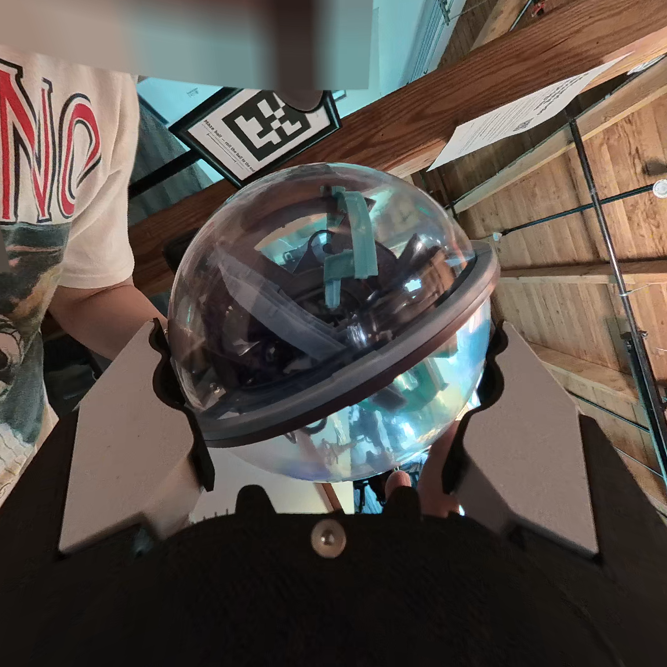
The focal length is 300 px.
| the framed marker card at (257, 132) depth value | 0.649m. |
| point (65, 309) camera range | 0.367m. |
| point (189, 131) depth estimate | 0.582m. |
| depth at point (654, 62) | 1.692m. |
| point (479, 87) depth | 0.776m. |
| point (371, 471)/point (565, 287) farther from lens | Point (565, 287). |
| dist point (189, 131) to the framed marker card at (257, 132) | 0.144m. |
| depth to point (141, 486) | 0.060m. |
